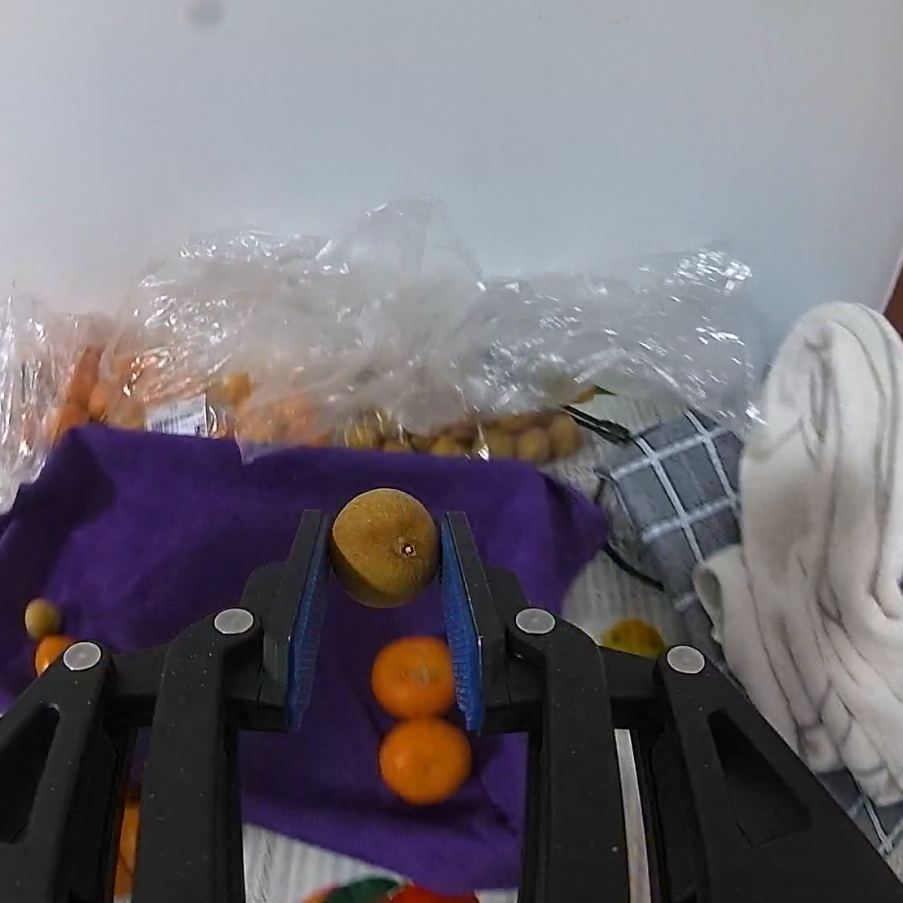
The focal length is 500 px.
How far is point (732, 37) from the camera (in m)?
0.201
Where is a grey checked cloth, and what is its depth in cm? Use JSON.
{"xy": [670, 489], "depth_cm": 24.8}
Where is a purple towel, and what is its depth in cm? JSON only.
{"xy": [145, 533], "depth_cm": 29.6}
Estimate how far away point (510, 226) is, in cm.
32.3
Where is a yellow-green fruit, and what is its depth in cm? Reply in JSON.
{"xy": [385, 533], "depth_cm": 10.8}
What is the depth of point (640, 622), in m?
0.232
